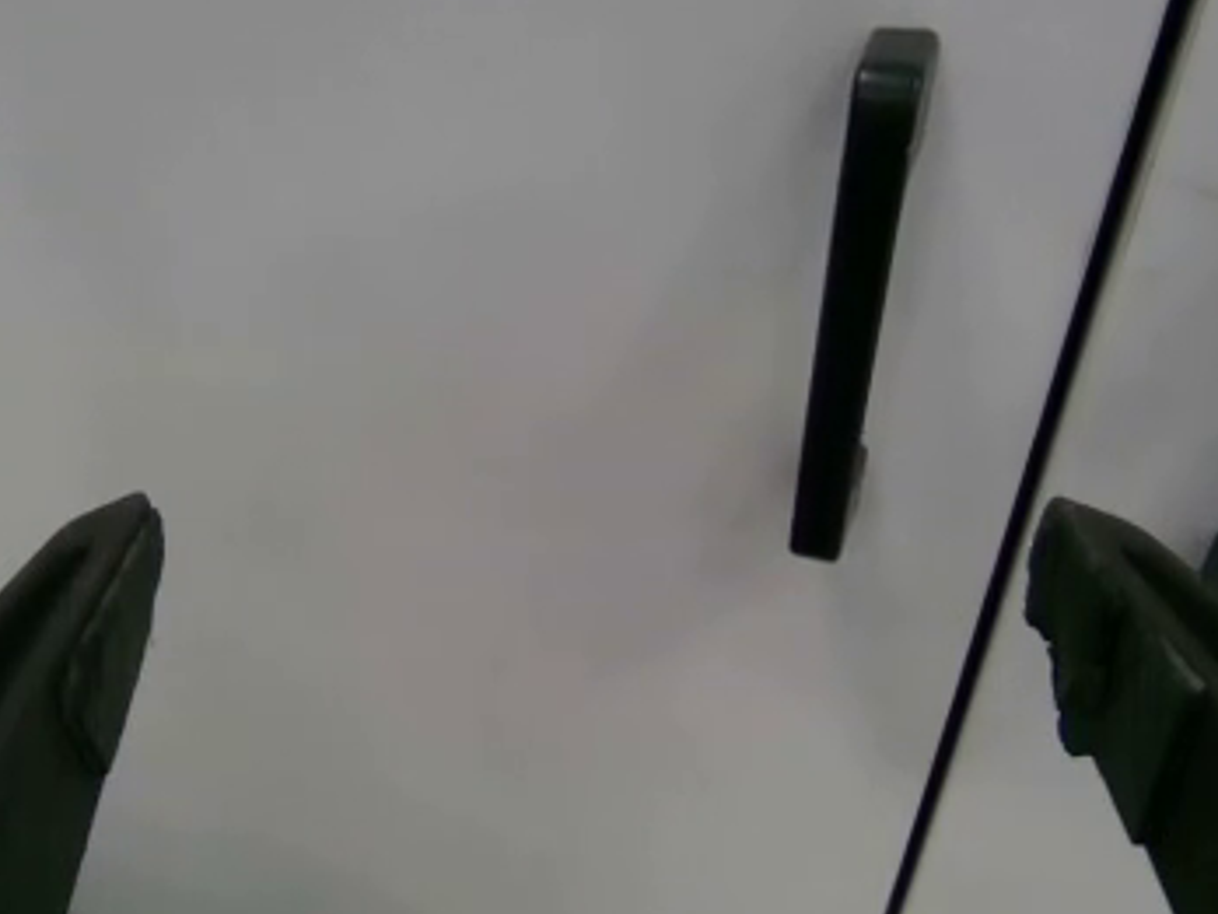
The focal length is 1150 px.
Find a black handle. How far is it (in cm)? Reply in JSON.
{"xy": [890, 92], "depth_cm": 17.7}
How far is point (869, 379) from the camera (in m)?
0.211
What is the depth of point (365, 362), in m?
0.281
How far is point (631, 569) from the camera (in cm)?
28.9
